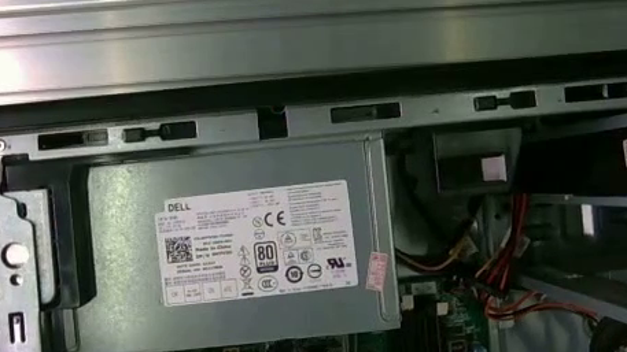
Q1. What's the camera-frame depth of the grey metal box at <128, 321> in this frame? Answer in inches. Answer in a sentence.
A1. Measured from the camera, the grey metal box at <128, 321> is 8.4 in away.

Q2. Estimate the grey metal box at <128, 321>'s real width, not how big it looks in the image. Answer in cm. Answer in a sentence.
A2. The physical width of the grey metal box at <128, 321> comes out to 7.5 cm.

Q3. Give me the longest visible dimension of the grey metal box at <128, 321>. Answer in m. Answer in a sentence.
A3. Lengthwise, the grey metal box at <128, 321> comes in at around 0.116 m.

